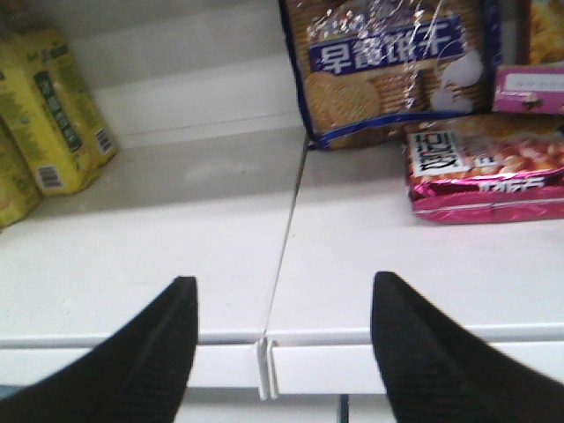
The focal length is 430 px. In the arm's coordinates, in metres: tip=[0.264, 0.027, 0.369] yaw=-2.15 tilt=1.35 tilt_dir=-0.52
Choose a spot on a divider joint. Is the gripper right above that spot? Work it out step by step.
Divider joint: pixel (269, 365)
Where the gripper would land: below the picture
Gap right in the picture ~ -0.035 m
Gap up in the picture ~ 0.074 m
Picture right, in the arm's axes = (cos(yaw), sin(yaw)) = (cos(-2.15), sin(-2.15)) = (-0.547, -0.837)
Picture up, in the arm's axes = (-sin(yaw), cos(yaw)) = (0.837, -0.547)
Move = gap right * picture right + gap up * picture up = -0.035 * (-0.547, -0.837) + 0.074 * (0.837, -0.547) = (0.081, -0.011) m
Goal = tip + move = (0.264, 0.027) + (0.081, -0.011) = (0.345, 0.016) m
Distance to move = sqrt(0.081**2 + (-0.011)**2) = 0.082 m
Lined up (within 0.02 m)? 0.082 >= 0.02, so no
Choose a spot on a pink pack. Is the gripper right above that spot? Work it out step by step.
Pink pack: pixel (485, 172)
Where the gripper would land: below the picture
Gap right in the picture ~ 0.117 m
Gap up in the picture ~ 0.159 m
Picture right, in the arm's axes = (cos(yaw), sin(yaw)) = (cos(-2.15), sin(-2.15)) = (-0.547, -0.837)
Picture up, in the arm's axes = (-sin(yaw), cos(yaw)) = (0.837, -0.547)
Move = gap right * picture right + gap up * picture up = 0.117 * (-0.547, -0.837) + 0.159 * (0.837, -0.547) = (0.069, -0.185) m
Goal = tip + move = (0.264, 0.027) + (0.069, -0.185) = (0.333, -0.158) m
Distance to move = sqrt(0.069**2 + (-0.185)**2) = 0.197 m
Lined up (within 0.02 m)? 0.197 >= 0.02, so no
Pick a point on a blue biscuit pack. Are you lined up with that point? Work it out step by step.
Blue biscuit pack: pixel (392, 71)
Where the gripper would land: below the picture
Gap right in the picture ~ 0.094 m
Gap up in the picture ~ 0.322 m
Picture right, in the arm's axes = (cos(yaw), sin(yaw)) = (cos(-2.15), sin(-2.15)) = (-0.547, -0.837)
Picture up, in the arm's axes = (-sin(yaw), cos(yaw)) = (0.837, -0.547)
Move = gap right * picture right + gap up * picture up = 0.094 * (-0.547, -0.837) + 0.322 * (0.837, -0.547) = (0.218, -0.255) m
Goal = tip + move = (0.264, 0.027) + (0.218, -0.255) = (0.482, -0.228) m
Distance to move = sqrt(0.218**2 + (-0.255)**2) = 0.335 m
Lined up (within 0.02 m)? 0.335 >= 0.02, so no
